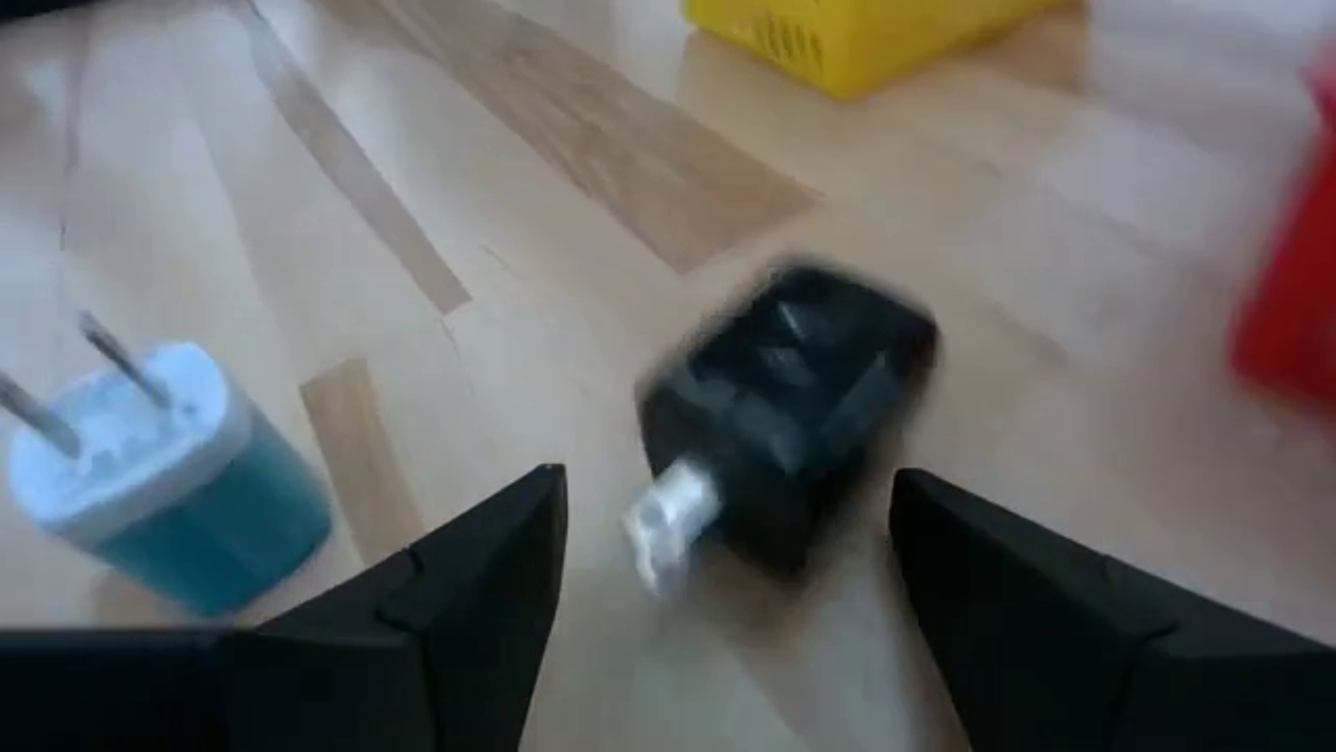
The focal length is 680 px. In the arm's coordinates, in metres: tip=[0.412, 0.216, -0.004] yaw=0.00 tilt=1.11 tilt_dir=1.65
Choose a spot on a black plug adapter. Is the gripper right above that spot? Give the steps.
Black plug adapter: pixel (783, 408)
Spot straight below the gripper: (732, 495)
Offset right in the image: about 0.008 m
Offset up in the image: about -0.002 m
Image right, in the arm's axes = (cos(yaw), sin(yaw)) = (cos(0.00), sin(0.00)) = (1.000, 0.000)
Image up, in the arm's axes = (-sin(yaw), cos(yaw)) = (0.000, 1.000)
Move = offset right * image right + offset up * image up = 0.008 * (1.000, 0.000) + (-0.002) * (0.000, 1.000) = (0.008, -0.002) m
New position = tip + move = (0.412, 0.216) + (0.008, -0.002) = (0.420, 0.214) m
Length of the move = sqrt(0.008^2 + (-0.002)^2) = 0.008 m
Lined up (within 0.02 m)? 0.008 < 0.02, so yes
